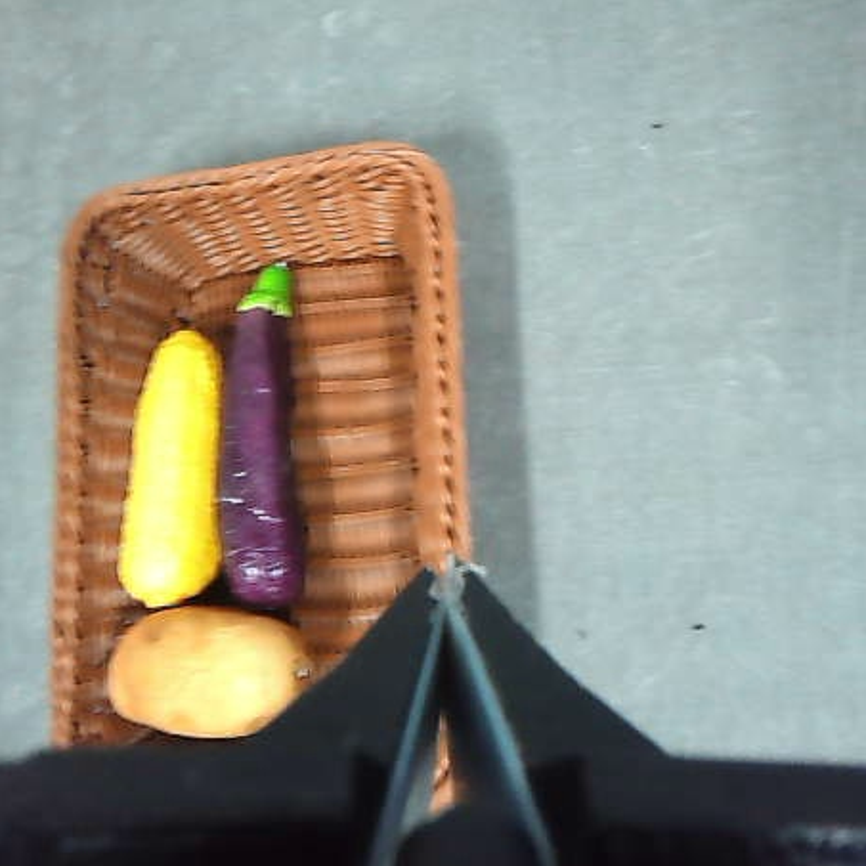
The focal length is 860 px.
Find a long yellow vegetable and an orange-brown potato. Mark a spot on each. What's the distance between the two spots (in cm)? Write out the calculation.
Long yellow vegetable: pixel (174, 467), depth ≈ 39.8 cm
Orange-brown potato: pixel (209, 668), depth ≈ 36.2 cm
Offset across the image ≈ 8.6 cm
Depth offset = 39.8 − 36.2 = 3.6 cm
Total distance = √(offset across the image² + depth offset²) = √(8.6² + 3.6²) = 9.3 cm
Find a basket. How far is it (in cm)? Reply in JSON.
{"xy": [421, 346], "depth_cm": 40.5}
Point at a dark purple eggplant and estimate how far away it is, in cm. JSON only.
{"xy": [259, 455], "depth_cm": 39.4}
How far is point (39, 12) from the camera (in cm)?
51.2
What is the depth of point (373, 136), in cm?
45.7
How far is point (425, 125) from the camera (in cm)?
45.2
